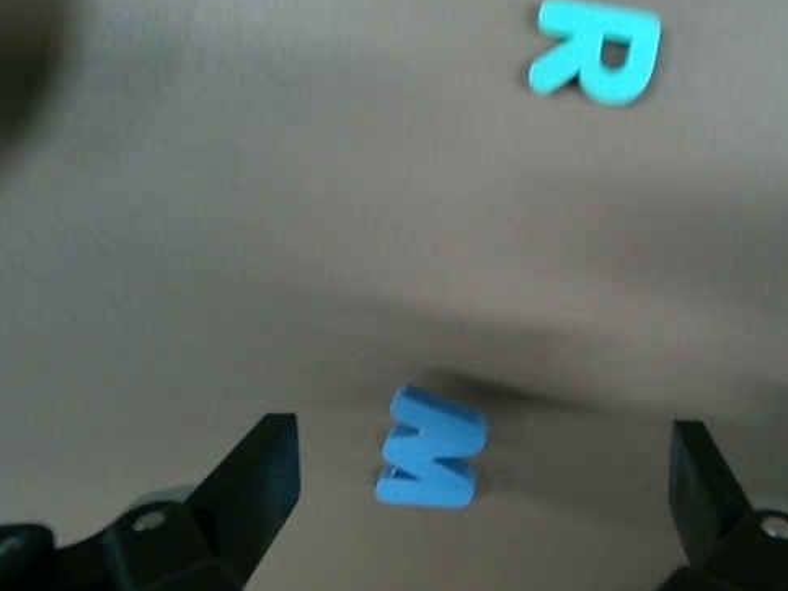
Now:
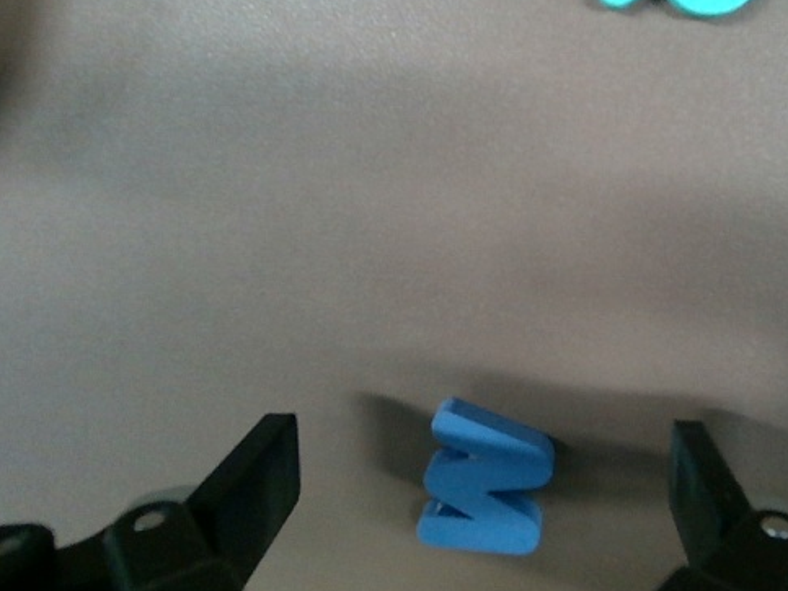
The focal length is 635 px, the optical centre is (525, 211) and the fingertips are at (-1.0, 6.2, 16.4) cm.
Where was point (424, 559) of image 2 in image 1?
[380, 513]
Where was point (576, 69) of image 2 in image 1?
[512, 133]
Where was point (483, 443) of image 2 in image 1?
[432, 421]
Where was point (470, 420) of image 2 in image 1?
[422, 404]
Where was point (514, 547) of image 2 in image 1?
[453, 502]
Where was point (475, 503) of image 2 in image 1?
[423, 468]
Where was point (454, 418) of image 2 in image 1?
[409, 402]
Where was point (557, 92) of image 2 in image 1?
[496, 151]
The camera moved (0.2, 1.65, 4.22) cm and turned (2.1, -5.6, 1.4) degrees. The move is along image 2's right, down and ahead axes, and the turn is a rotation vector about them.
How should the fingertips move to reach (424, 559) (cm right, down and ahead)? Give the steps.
Match in image 1: (380, 513)
Lens distortion: small
With the camera's turn undone = (380, 513) rotated by (-2.1, 5.6, -1.4) degrees = (450, 539)
Shift in x = 450 - 424 = 26 px
Pixels from centre = 450 - 525 = -75 px
Depth = (focal length * move right - pixels from centre * move ahead) / shift = (635 * 0.2 - (-75) * 4.22) / 26 = (127 - (-316.5)) / 26 = 443.5 / 26 = 17.1 cm
Right of the camera = (x - centre x) * depth / focal length = (424 - 525) * 17.1 / 635 = -2.7 cm
Down from the camera = (y - centre y) * depth / focal length = (559 - 211) * 17.1 / 635 = 9.4 cm
Offset = (right, down, depth) - fingertips = (-2.7, 9.4, 17.1) - (-1.0, 6.2, 16.4) = (-1.7, 3.2, 0.7) cm
Is that point where the fingertips would close? no
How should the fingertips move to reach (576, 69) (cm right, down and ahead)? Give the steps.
Match in image 1: (512, 133)
Lens distortion: small
With the camera's turn undone = (512, 133) rotated by (-2.1, 5.6, -1.4) degrees = (572, 156)
Shift in y = 156 - 69 = 87 px
Pixels from centre = 156 - 211 = -55 px
Depth = (focal length * move down - pixels from centre * move ahead) / shift = (635 * 1.65 - (-55) * 4.22) / 87 = (1047.75 - (-232.1)) / 87 = 1279.85 / 87 = 14.7 cm
Right of the camera = (x - centre x) * depth / focal length = (576 - 525) * 14.7 / 635 = 1.2 cm
Down from the camera = (y - centre y) * depth / focal length = (69 - 211) * 14.7 / 635 = -3.3 cm
Offset = (right, down, depth) - fingertips = (1.2, -3.3, 14.7) - (-1.0, 6.2, 16.4) = (2.2, -9.5, -1.7) cm
Is that point where the fingertips would close? no
